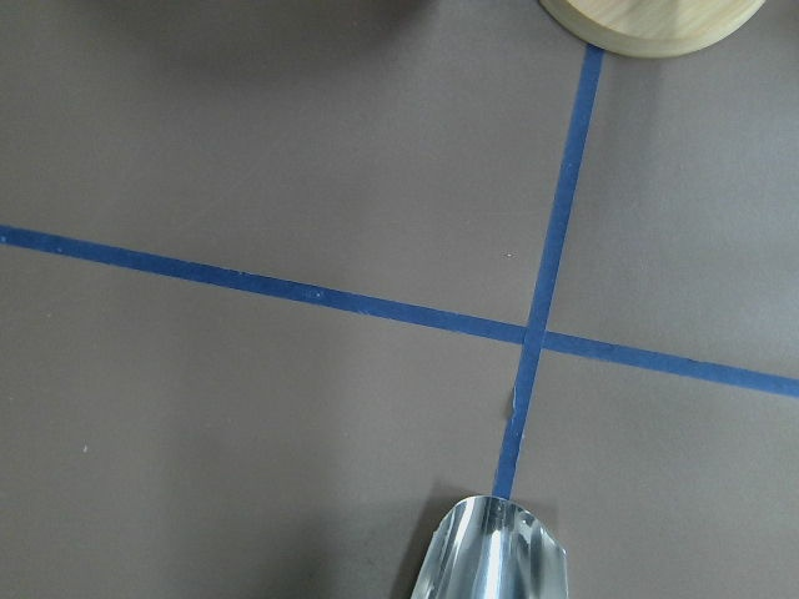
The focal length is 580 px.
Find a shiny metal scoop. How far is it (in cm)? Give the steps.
Position in the image: (492, 552)
Opposite edges: (430, 547), (561, 547)
Size in the image = 561 - 430 = 131 px
Actual size: about 7.3 cm
Distance from the camera = focal length * actual size / size in the image = 580 * 7.3 / 131 = 32.3 cm
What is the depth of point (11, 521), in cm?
31.2
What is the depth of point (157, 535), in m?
0.314
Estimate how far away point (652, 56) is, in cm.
30.9
